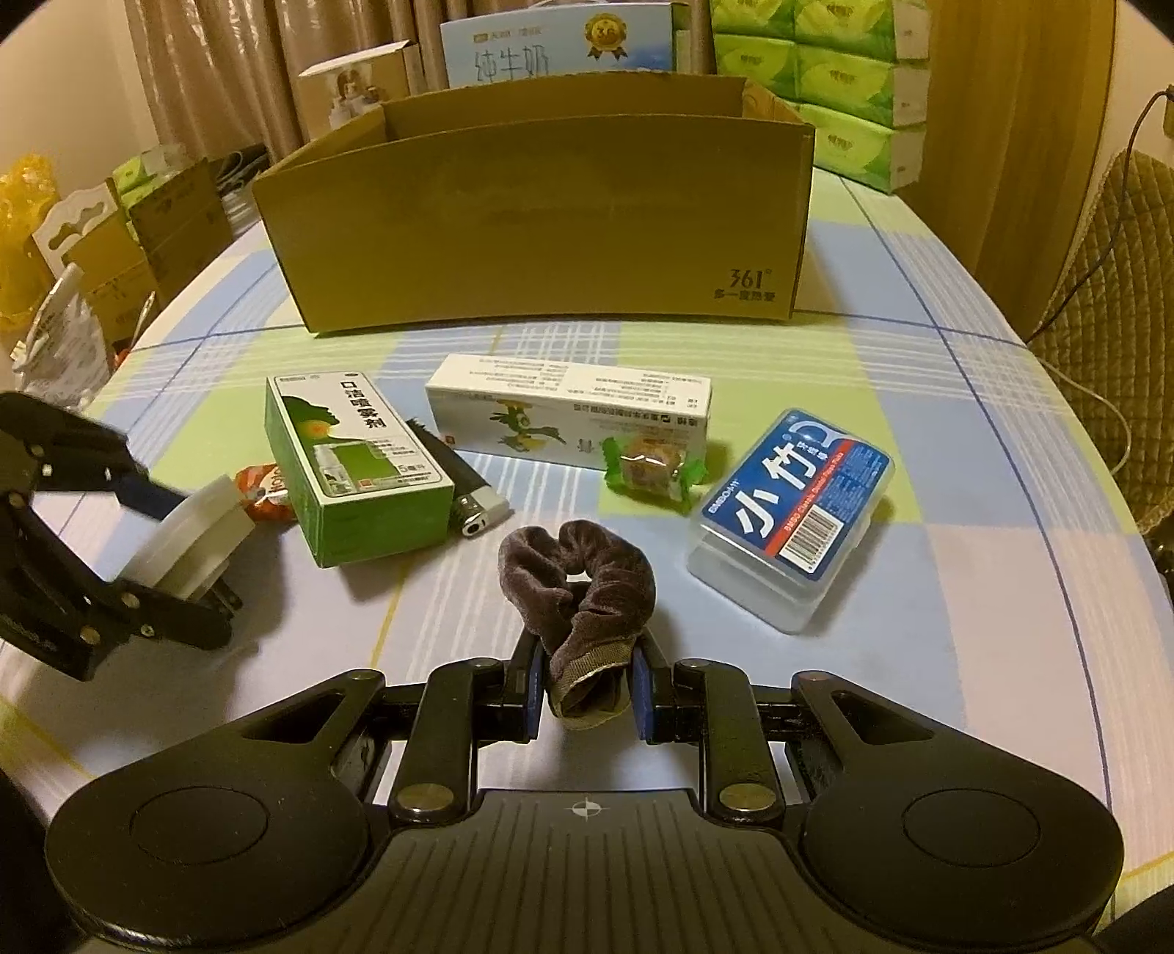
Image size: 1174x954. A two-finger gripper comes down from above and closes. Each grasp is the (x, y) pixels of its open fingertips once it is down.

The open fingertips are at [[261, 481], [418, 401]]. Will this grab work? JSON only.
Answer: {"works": true}

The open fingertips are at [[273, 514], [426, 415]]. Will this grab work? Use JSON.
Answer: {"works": false, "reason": "blocked"}

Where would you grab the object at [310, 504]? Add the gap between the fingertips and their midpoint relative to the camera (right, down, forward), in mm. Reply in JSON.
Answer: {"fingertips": [[282, 513], [435, 440]], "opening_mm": 77, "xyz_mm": [-99, -14, 225]}

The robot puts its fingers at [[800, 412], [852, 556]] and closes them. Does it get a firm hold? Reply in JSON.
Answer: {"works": false, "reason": "finger_hits_object"}

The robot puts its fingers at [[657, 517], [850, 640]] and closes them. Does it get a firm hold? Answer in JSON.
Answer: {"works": true}

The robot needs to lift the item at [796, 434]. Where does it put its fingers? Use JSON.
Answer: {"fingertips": [[692, 499], [880, 558]]}

